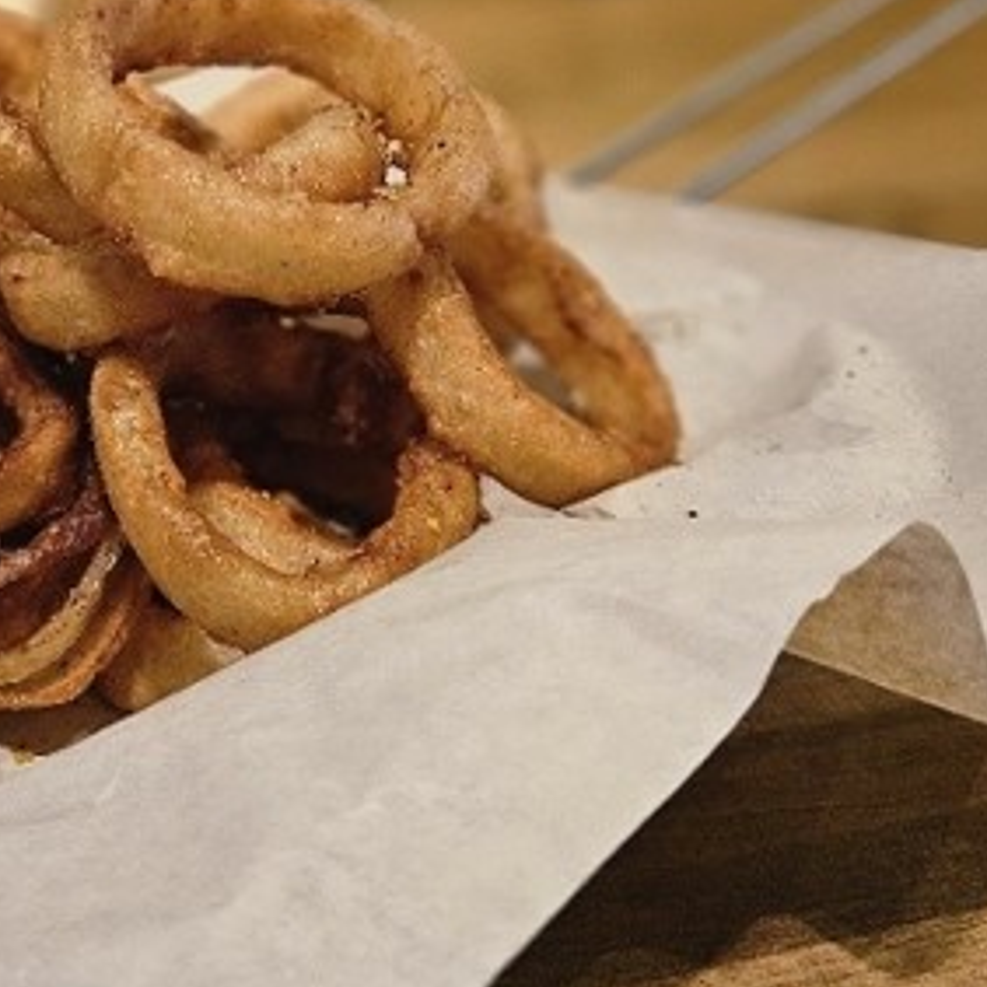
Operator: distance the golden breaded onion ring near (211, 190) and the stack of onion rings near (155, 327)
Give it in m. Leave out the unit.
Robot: 0.043
